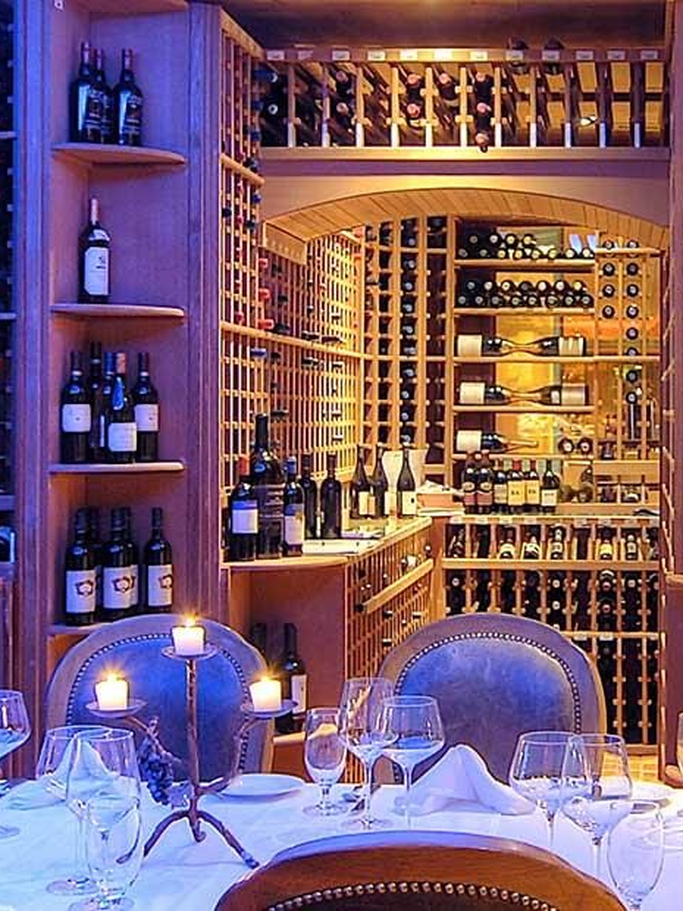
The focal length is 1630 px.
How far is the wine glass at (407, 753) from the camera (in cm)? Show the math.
Edge pixels: (418, 695), (409, 825)
True span ≈ 19.3 cm
Span in pixels = √((418 − 409)² + (825 − 695)²) = 130 px
Distance = focal length × true span ÷ span in pixels = 1630 × 19.3 ÷ 130 = 242.0 cm
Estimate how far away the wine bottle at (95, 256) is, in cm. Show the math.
Edge pixels: (95, 198), (95, 302)
True span ≈ 30.1 cm
Span in pixels = 302 − 198 = 104 px
Distance = focal length × true span ÷ span in pixels = 1630 × 30.1 ÷ 104 = 471.8 cm
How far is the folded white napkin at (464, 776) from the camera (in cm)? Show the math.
Edge pixels: (410, 806), (535, 806)
True span ≈ 19.8 cm
Span in pixels = 535 − 410 = 125 px
Distance = focal length × true span ÷ span in pixels = 1630 × 19.8 ÷ 125 = 258.2 cm
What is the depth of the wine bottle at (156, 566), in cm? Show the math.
Edge pixels: (157, 508), (159, 612)
True span ≈ 31.2 cm
Span in pixels = √((159 − 157)² + (612 − 508)²) = 104 px
Distance = focal length × true span ÷ span in pixels = 1630 × 31.2 ÷ 104 = 489.0 cm
